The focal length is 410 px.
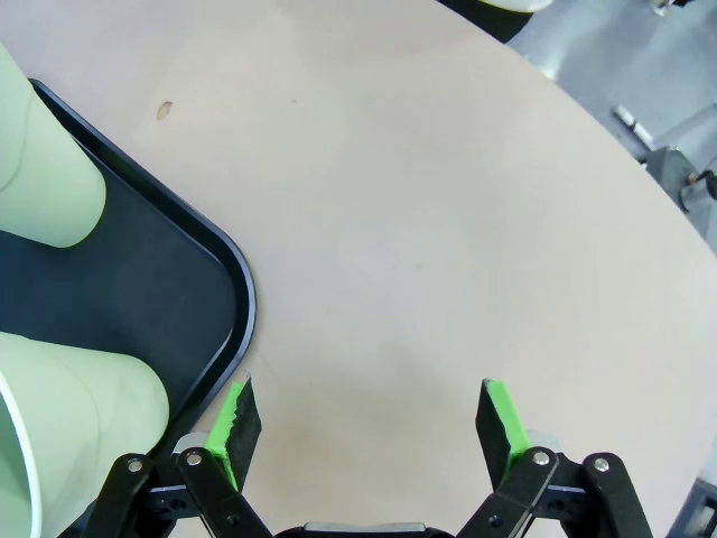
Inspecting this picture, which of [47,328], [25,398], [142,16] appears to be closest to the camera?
[25,398]

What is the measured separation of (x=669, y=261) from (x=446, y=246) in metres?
0.232

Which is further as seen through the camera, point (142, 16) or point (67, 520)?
point (142, 16)

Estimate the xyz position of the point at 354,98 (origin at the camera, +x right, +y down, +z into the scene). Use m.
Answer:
(-0.004, -0.135, 0.278)

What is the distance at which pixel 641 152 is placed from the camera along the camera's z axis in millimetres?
1395

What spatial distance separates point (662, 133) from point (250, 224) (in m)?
2.012

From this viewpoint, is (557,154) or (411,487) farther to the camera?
(557,154)

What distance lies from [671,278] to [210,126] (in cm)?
41.1

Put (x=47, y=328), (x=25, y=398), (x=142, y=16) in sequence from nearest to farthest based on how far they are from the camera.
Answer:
(x=25, y=398)
(x=47, y=328)
(x=142, y=16)

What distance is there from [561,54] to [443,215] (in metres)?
1.663

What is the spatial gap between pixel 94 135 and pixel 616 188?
42.2 cm

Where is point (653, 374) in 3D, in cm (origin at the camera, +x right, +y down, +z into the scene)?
(25.3, 8.1, 28.1)

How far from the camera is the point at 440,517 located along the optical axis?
241mm

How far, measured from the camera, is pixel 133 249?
23.8 centimetres

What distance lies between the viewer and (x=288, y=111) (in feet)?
0.885

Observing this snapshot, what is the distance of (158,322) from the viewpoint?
0.766 ft

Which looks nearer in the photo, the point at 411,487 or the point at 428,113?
the point at 411,487

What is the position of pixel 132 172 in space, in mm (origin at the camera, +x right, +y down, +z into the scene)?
(-153, -73, 236)

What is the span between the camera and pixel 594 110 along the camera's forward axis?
4.539ft

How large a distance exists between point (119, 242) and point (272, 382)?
0.138 metres

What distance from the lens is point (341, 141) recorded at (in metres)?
0.271

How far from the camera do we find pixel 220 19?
10.85 inches

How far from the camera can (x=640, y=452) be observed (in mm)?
269
